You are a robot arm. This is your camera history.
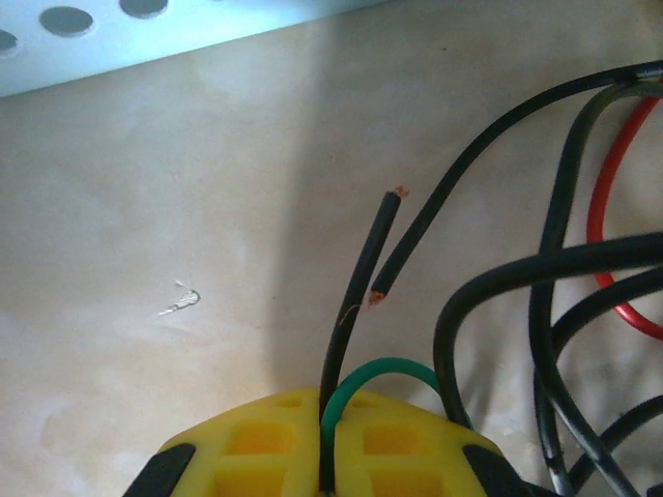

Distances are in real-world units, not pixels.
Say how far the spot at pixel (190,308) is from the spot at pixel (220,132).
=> It comes to 1.6 inches.
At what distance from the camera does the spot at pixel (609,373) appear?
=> Roughly 3.4 inches.
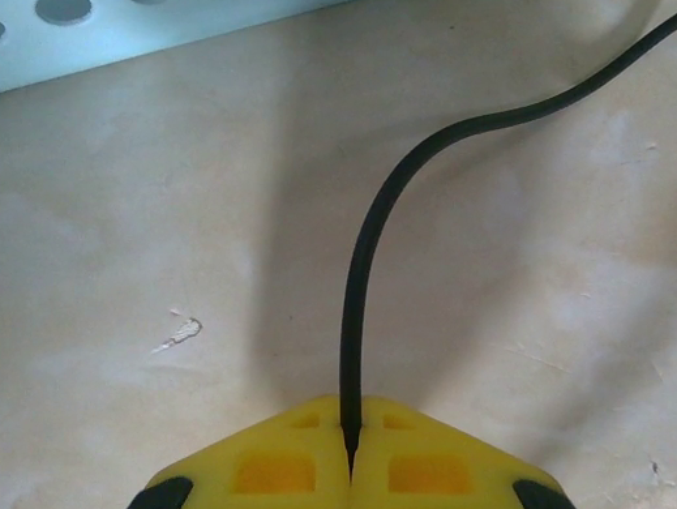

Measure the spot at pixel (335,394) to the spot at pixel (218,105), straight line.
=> Looks like 2.5 inches.
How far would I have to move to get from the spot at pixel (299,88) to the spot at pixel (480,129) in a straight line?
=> I get 1.6 inches.
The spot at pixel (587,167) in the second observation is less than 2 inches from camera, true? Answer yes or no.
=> no
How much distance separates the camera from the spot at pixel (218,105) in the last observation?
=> It's roughly 4.2 inches from the lens.
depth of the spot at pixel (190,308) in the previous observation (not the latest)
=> It's about 3.5 inches away.
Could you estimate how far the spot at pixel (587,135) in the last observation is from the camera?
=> About 4.3 inches.
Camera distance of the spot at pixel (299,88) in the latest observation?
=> About 4.3 inches.
